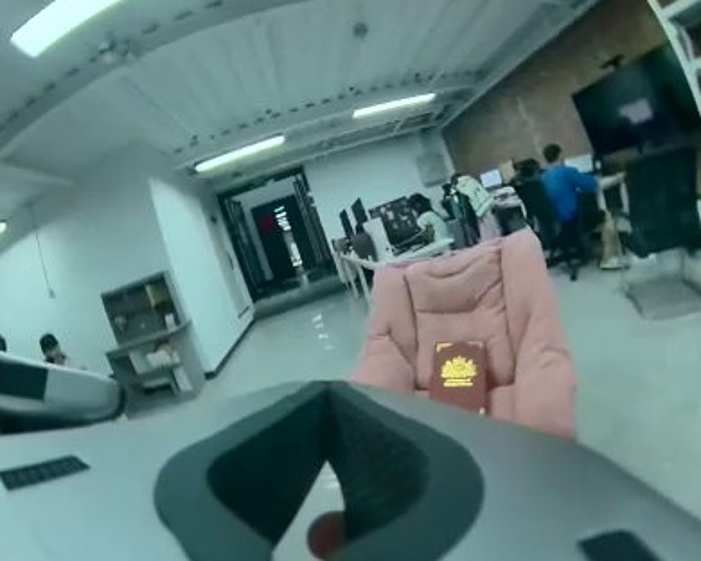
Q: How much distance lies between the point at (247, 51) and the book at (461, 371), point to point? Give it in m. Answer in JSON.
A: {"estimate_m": 2.8}
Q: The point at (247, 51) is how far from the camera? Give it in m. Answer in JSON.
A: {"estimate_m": 1.8}
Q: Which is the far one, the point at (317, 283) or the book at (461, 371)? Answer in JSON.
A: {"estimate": "point at (317, 283)"}
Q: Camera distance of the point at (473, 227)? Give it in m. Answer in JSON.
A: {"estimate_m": 2.3}
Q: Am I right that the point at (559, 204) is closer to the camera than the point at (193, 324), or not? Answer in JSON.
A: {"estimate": true}
